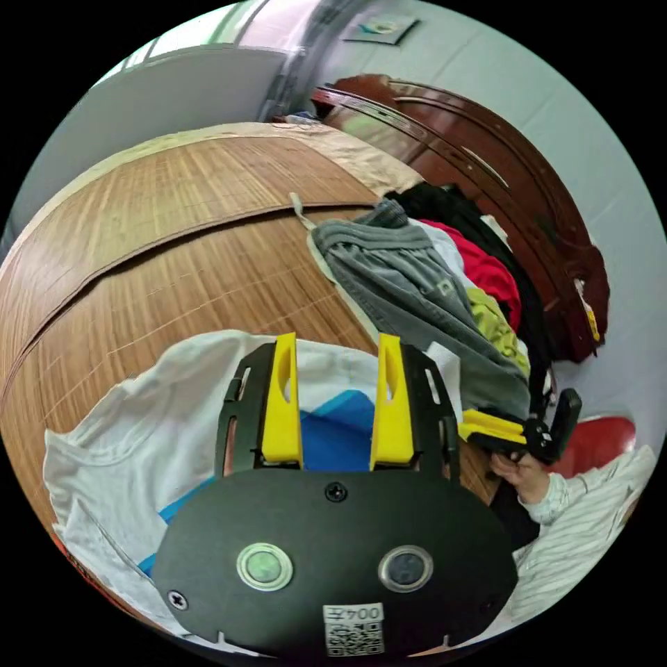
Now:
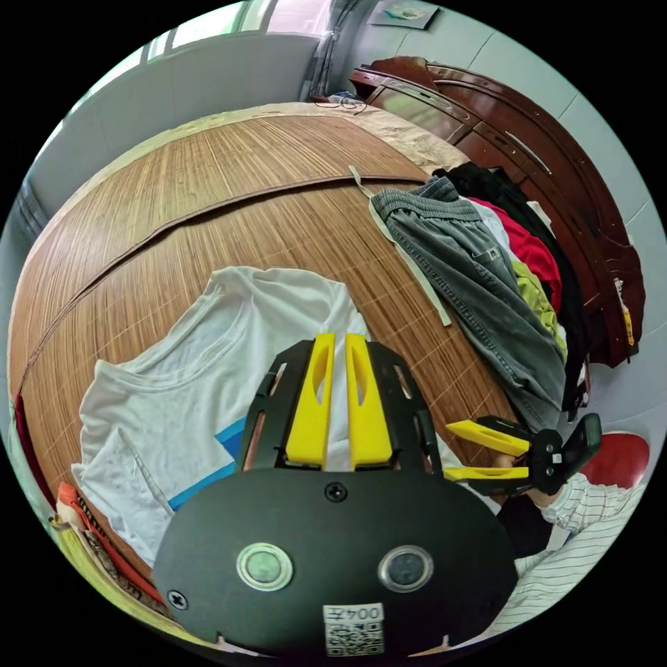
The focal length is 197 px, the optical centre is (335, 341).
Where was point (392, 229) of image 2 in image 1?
[332, 266]
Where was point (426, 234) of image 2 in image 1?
[369, 271]
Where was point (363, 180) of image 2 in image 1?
[304, 209]
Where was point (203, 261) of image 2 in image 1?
[124, 320]
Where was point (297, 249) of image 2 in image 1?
[220, 300]
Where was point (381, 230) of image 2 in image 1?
[319, 267]
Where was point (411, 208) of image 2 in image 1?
[353, 240]
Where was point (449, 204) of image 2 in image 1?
[397, 231]
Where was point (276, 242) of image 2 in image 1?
[198, 293]
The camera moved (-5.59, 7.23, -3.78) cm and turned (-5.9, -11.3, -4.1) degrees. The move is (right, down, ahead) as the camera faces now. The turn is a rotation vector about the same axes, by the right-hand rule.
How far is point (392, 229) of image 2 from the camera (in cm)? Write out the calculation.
Same point in image 1: (332, 266)
Lens distortion: too large to triangulate
Depth by eye ≈ 43.2 cm
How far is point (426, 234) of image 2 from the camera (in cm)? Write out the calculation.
Same point in image 1: (369, 271)
Lens distortion: too large to triangulate
Depth by eye ≈ 37.9 cm
